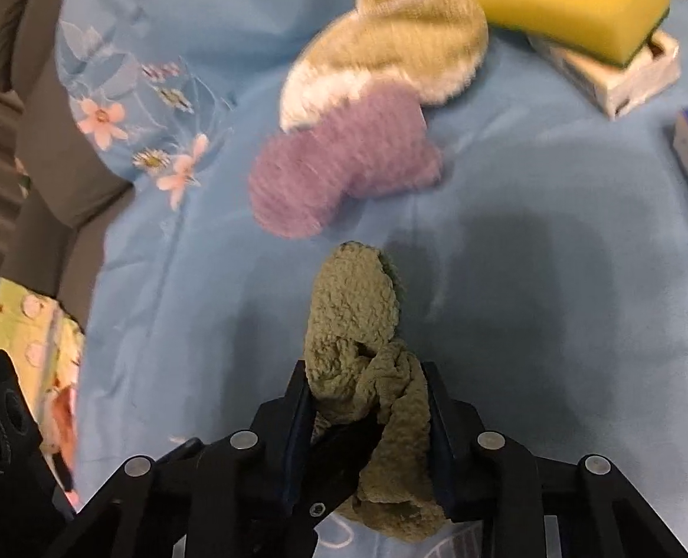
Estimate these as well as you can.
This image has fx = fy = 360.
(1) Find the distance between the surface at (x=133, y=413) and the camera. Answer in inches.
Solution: Somewhere near 10.8 in.
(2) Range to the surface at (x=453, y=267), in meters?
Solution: The surface at (x=453, y=267) sits about 0.147 m away.
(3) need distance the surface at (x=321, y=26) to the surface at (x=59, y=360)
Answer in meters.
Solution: Somewhere around 0.672 m.
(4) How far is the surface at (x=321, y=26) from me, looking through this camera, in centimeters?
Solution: Roughly 26.7 cm.
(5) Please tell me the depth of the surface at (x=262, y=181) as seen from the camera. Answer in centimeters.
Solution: Estimated at 16.8 cm.
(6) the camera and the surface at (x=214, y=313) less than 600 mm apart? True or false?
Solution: True.
